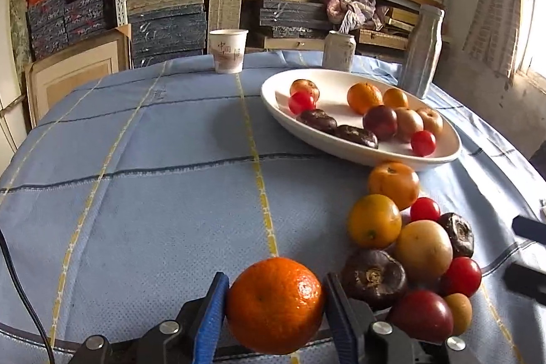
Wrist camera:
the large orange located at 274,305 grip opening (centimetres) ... 4.1
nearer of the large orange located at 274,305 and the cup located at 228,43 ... large orange
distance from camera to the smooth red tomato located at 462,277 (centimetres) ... 13.3
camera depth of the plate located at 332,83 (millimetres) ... 360
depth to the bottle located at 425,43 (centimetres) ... 35.7
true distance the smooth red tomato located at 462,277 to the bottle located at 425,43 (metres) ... 0.476
